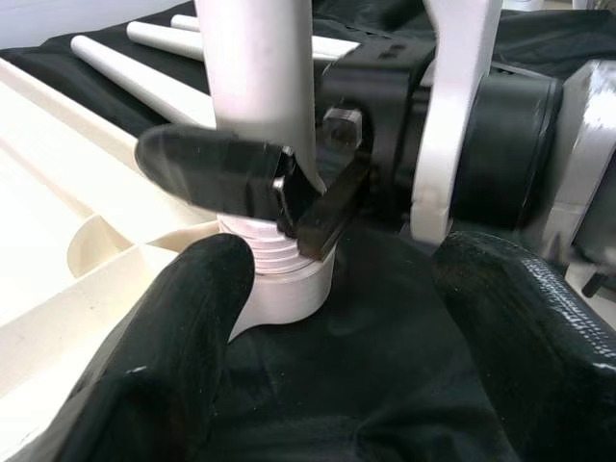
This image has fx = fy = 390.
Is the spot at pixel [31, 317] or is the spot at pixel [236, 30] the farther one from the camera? the spot at pixel [31, 317]
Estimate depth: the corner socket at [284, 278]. 17 centimeters
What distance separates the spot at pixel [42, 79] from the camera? 44 centimeters
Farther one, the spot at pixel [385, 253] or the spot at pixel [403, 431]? the spot at pixel [385, 253]
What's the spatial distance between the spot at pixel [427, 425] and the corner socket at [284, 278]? 8 centimeters
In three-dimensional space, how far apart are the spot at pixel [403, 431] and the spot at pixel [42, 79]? 52 centimeters
